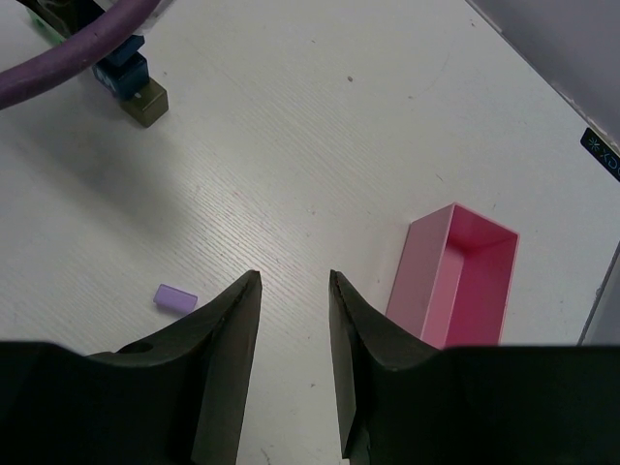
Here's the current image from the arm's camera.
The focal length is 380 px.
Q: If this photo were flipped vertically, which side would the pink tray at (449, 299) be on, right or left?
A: right
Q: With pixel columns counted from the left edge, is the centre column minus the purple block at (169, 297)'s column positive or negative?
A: positive
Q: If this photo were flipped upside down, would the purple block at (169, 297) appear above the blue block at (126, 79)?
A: yes
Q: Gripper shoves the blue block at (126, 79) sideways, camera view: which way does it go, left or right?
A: left
